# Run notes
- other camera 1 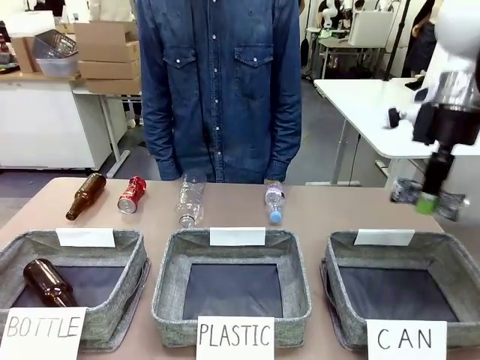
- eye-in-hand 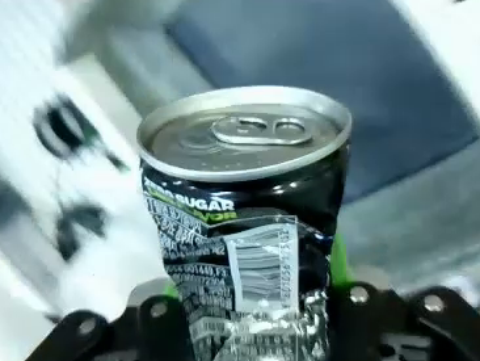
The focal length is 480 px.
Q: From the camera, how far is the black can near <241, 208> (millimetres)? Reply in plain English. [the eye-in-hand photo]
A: Approximately 96 millimeters.
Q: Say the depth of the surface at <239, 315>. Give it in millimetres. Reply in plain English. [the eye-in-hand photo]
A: I'd say 108 millimeters.
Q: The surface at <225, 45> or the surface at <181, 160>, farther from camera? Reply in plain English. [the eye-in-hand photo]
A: The surface at <225, 45> is more distant.
